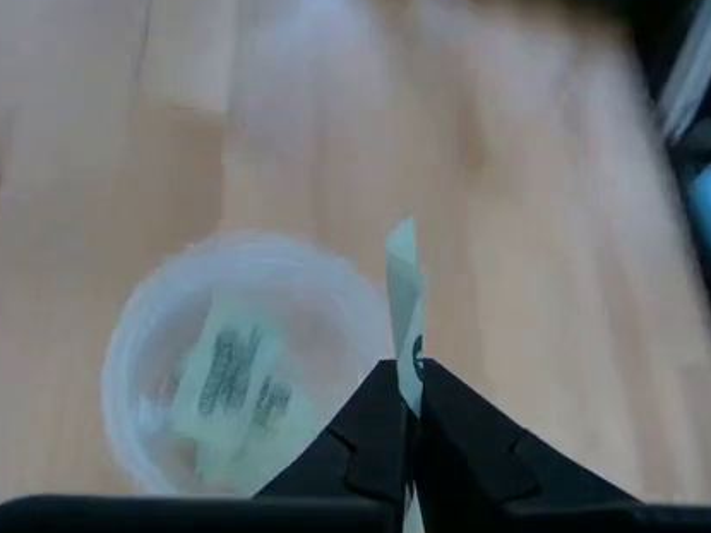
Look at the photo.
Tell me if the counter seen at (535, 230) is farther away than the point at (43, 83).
yes
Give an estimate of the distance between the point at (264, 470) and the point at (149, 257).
10.6 centimetres
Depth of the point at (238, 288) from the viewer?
22.2 centimetres
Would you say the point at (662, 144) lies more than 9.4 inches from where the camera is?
yes
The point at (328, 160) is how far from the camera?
31.2 centimetres
